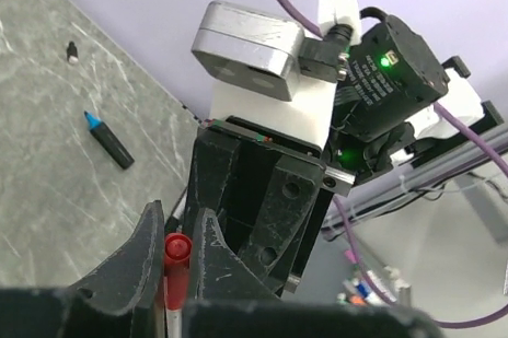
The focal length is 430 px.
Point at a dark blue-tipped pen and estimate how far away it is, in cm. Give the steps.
Location: (100, 129)
Endpoints: (84, 112), (129, 165)
Size in the image = sqrt((129 - 84)^2 + (165 - 112)^2) = 70 px
True size: about 9.9 cm
Distance = focal length * true size / size in the image = 430 * 9.9 / 70 = 60.8 cm
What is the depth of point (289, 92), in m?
0.183
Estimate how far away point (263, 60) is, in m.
0.165
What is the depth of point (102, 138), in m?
0.602
